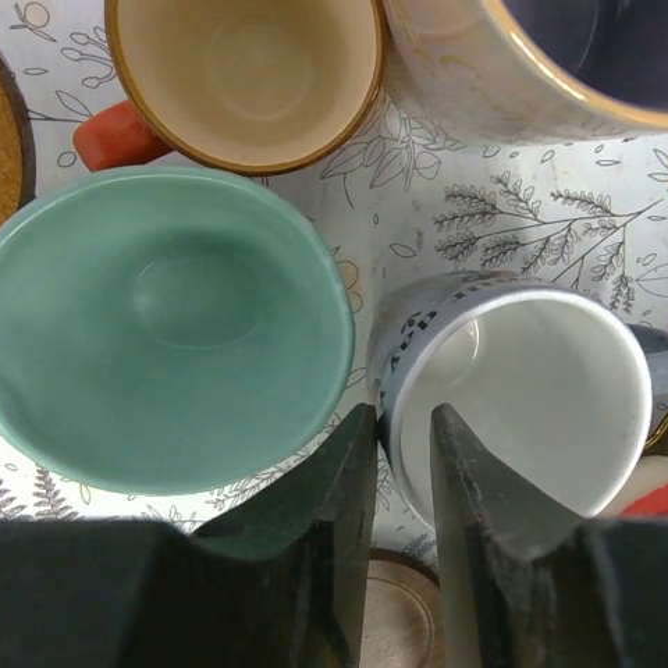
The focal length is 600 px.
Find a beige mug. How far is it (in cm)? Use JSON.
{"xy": [247, 73], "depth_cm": 17.3}
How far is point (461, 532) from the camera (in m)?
0.078
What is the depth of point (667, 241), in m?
0.236
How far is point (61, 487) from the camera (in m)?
0.219
